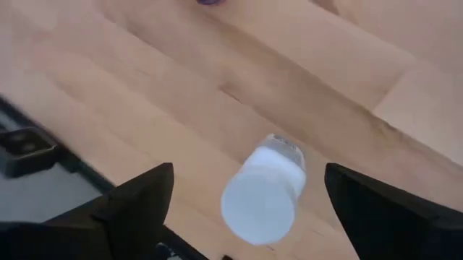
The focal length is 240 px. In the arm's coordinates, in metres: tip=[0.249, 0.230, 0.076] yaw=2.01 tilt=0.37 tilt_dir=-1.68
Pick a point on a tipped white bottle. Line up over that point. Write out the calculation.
Tipped white bottle: pixel (262, 191)
Going straight down, the gripper lands at: (263, 155)
Offset right in the image ≈ 0.004 m
Offset up in the image ≈ -0.013 m
Image right, in the arm's axes = (cos(yaw), sin(yaw)) = (cos(2.01), sin(2.01)) = (-0.425, 0.905)
Image up, in the arm's axes = (-sin(yaw), cos(yaw)) = (-0.905, -0.425)
Move = offset right × image right + offset up × image up = 0.004 × (-0.425, 0.905) + (-0.013) × (-0.905, -0.425) = (0.010, 0.009) m
Target = tip + move = (0.249, 0.230) + (0.010, 0.009) = (0.259, 0.239) m
Length of the move = √(0.010² + 0.009²) = 0.013 m
Already lined up (within 0.02 m)? 0.013 < 0.02, so yes
